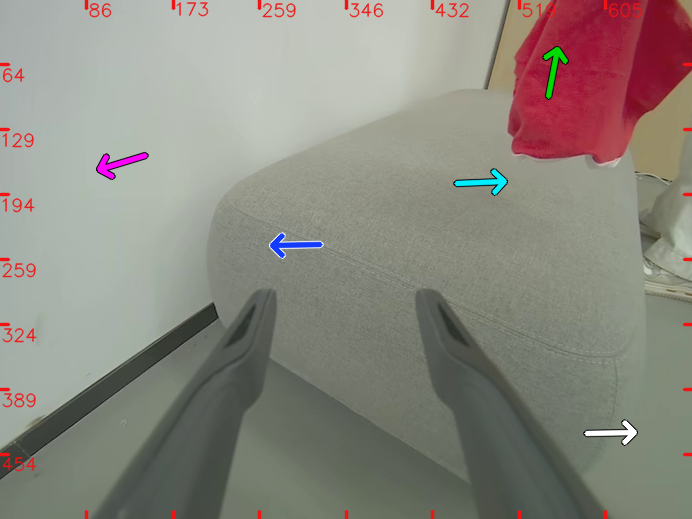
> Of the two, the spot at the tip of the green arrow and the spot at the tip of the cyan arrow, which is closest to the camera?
spot at the tip of the green arrow
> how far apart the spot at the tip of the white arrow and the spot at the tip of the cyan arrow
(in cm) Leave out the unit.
47.9
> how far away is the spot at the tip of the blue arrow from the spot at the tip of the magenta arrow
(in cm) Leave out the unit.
23.2
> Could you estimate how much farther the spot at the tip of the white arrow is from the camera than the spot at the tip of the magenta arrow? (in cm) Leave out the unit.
13.1
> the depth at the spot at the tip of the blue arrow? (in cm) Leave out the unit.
41.6
